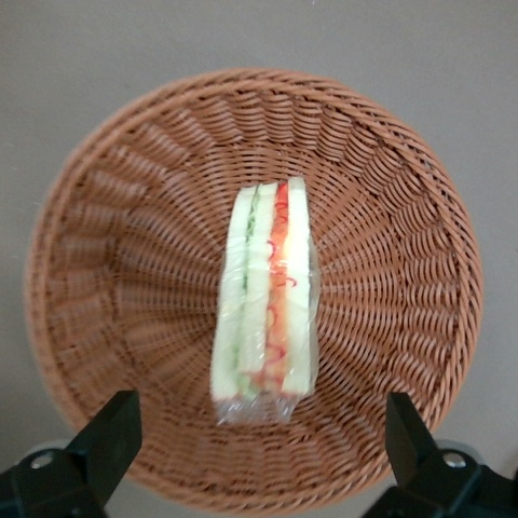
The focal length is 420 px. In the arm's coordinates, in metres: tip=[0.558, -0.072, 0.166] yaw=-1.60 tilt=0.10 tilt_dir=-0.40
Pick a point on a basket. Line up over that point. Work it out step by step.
Basket: at (414, 216)
Spot straight below the gripper: (269, 362)
Gap right in the image ≈ 0.099 m
Gap up in the image ≈ 0.076 m
Image right, in the arm's axes = (cos(yaw), sin(yaw)) = (cos(-1.60), sin(-1.60)) = (-0.029, -1.000)
Image up, in the arm's axes = (-sin(yaw), cos(yaw)) = (1.000, -0.029)
Move = gap right × image right + gap up × image up = 0.099 × (-0.029, -1.000) + 0.076 × (1.000, -0.029) = (0.073, -0.101) m
Target = tip + move = (0.558, -0.072) + (0.073, -0.101) = (0.631, -0.173) m
Length of the move = √(0.073² + (-0.101)²) = 0.125 m
Lined up before the move (within 0.02 m)? 0.125 ≥ 0.02, so no
